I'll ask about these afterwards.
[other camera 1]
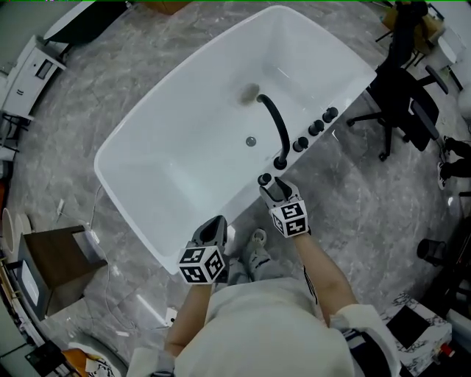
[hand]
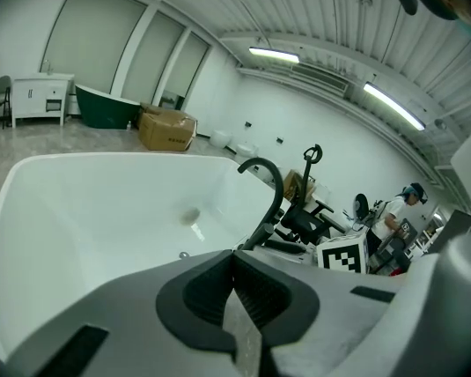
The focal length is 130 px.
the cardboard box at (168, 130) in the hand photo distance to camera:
1.87 m.
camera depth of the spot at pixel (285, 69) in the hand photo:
2.54 m.
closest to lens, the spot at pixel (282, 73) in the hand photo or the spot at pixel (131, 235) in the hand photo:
The spot at pixel (131, 235) in the hand photo.
